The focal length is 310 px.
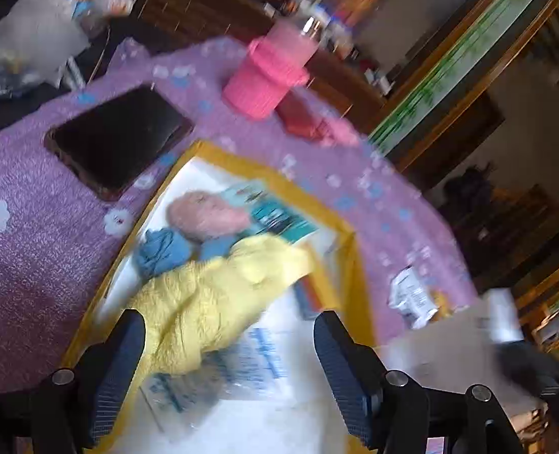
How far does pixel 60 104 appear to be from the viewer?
20.6 cm

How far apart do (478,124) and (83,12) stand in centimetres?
521.6

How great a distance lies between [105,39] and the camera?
2.579ft

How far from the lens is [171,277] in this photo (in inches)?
5.65

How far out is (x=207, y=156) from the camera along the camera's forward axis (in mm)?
264

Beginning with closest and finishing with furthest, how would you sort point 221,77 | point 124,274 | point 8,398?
point 8,398
point 124,274
point 221,77

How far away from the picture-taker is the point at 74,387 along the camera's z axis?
0.06 metres

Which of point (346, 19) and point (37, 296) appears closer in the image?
point (37, 296)

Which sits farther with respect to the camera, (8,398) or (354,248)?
(354,248)

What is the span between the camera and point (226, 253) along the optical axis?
18.1cm

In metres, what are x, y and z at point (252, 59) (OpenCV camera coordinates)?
(-0.027, -0.216, 0.361)

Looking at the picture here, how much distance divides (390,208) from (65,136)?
534 millimetres

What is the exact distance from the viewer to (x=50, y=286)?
5.31 inches

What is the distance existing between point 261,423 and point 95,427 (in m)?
0.14

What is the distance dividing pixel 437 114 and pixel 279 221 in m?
1.37

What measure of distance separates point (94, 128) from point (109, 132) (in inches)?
0.54

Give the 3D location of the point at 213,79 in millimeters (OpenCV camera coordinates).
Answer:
(-91, -218, 416)

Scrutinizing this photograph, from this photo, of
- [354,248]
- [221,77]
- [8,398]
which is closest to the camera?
[8,398]

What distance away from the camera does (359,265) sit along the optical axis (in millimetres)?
287

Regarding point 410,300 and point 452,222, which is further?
point 452,222

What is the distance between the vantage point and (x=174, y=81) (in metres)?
0.34

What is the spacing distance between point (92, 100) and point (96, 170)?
3.88 inches

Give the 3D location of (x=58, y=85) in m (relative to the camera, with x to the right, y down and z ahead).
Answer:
(-0.586, -0.399, 0.630)
